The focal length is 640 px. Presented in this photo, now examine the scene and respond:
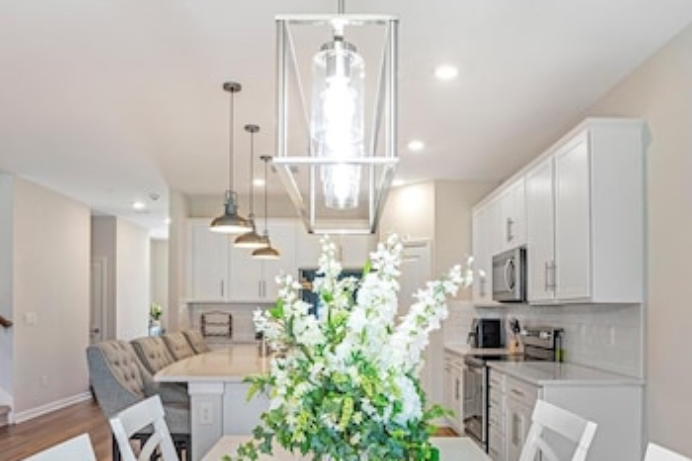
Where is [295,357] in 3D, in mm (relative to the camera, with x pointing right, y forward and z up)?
(-109, 1339, -272)

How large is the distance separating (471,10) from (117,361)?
109 inches

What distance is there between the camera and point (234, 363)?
14.2 ft

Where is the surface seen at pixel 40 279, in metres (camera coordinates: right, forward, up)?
(-3.49, 7.18, -0.58)

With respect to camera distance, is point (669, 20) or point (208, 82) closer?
point (669, 20)

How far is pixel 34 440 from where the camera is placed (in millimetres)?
5742

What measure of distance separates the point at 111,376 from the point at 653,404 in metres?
3.03

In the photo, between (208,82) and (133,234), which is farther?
(133,234)

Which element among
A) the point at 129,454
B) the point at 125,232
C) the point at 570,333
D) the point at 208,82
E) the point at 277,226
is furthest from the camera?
the point at 125,232

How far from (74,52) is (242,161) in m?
2.61

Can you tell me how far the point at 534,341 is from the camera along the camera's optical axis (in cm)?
521

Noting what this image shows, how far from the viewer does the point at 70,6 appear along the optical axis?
115 inches

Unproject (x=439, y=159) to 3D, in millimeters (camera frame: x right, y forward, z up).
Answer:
(843, 5879, 626)

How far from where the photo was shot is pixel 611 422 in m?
3.47

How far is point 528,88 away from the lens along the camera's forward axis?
13.3 ft

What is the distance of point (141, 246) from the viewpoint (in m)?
11.1

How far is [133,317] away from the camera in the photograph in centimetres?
1053

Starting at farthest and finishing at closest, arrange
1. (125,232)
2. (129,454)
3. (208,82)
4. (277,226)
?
(125,232) > (277,226) > (208,82) > (129,454)

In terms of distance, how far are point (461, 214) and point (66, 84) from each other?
412 centimetres

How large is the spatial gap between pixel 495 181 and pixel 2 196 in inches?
202

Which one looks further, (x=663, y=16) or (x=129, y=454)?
(x=663, y=16)

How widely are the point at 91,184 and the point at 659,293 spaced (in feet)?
19.7

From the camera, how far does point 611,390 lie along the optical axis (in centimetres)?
349
